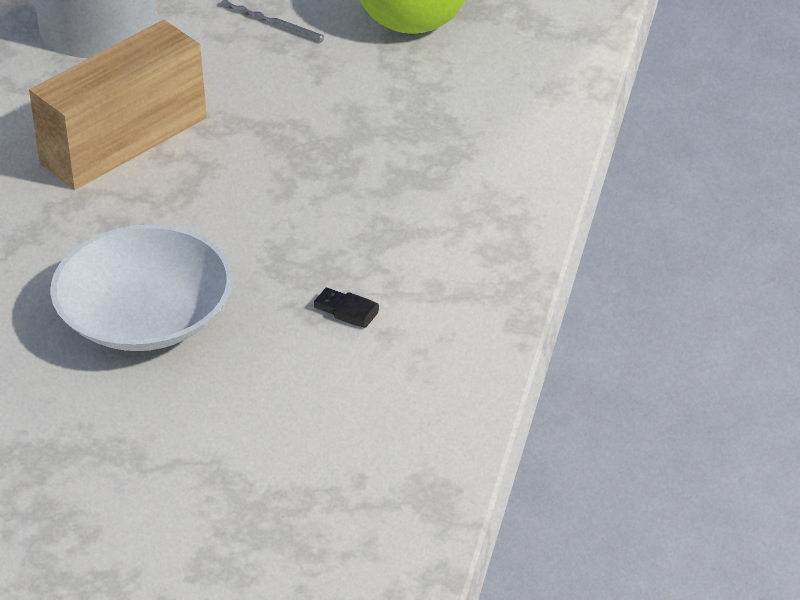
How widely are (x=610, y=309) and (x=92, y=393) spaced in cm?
107.2

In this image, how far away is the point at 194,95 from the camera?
1474 millimetres

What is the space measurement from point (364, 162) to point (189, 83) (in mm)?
101

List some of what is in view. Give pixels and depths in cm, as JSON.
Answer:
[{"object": "bowl", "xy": [141, 286], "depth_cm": 138.2}, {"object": "block", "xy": [118, 104], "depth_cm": 143.7}]

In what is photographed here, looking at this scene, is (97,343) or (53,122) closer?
(97,343)

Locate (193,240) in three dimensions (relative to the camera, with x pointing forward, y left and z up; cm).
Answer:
(138.2, 10.2, 2.9)

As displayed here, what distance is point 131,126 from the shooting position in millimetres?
1452

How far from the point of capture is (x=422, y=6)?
1.506m

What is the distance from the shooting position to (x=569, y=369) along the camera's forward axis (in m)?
2.299

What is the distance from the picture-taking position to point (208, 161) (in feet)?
4.794

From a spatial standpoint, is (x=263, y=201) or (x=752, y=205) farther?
(x=752, y=205)

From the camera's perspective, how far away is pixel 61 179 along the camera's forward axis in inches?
57.17

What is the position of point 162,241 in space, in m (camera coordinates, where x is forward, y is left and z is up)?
(1.388, 0.117, 0.029)

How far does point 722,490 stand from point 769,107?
19.45 inches

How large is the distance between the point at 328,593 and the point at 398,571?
3.3 cm

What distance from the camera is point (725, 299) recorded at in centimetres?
235.9

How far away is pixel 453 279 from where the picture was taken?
1386mm

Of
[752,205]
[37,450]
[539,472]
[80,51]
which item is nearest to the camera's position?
[37,450]
